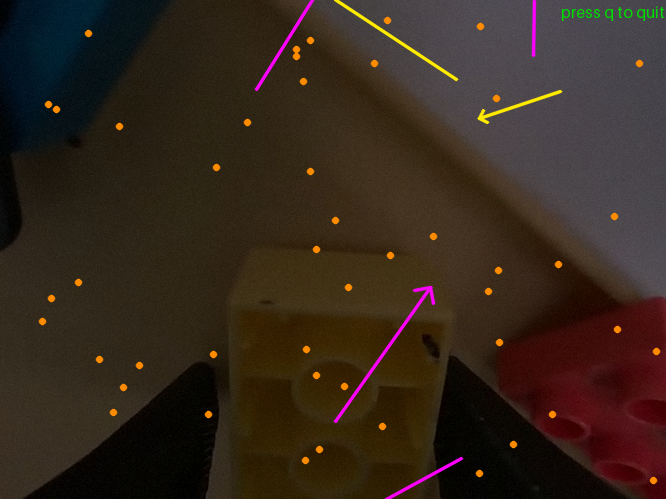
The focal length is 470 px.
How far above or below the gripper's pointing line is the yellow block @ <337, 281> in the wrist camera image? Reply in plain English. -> Nudge it 29 mm up.
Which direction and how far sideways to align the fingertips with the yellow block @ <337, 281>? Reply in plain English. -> Probably 2 mm to the right.
